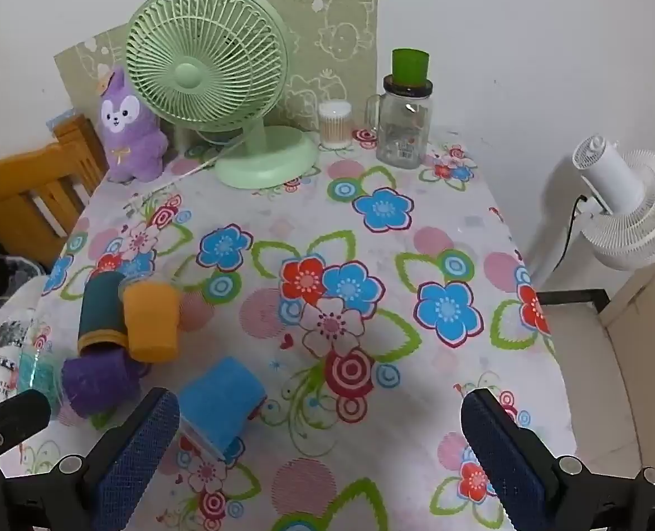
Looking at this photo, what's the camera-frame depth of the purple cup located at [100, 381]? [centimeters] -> The camera is separated from the purple cup located at [100, 381] by 26.8 cm.
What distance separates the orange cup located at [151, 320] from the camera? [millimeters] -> The orange cup located at [151, 320] lies at roughly 311 mm from the camera.
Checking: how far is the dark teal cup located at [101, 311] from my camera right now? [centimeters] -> The estimated depth of the dark teal cup located at [101, 311] from the camera is 31.9 cm.
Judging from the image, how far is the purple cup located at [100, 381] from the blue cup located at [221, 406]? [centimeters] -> Straight-line distance, the purple cup located at [100, 381] to the blue cup located at [221, 406]: 13.7 cm.
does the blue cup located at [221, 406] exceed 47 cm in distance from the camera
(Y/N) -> N
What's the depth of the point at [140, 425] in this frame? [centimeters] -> The point at [140, 425] sits 7.9 cm from the camera.
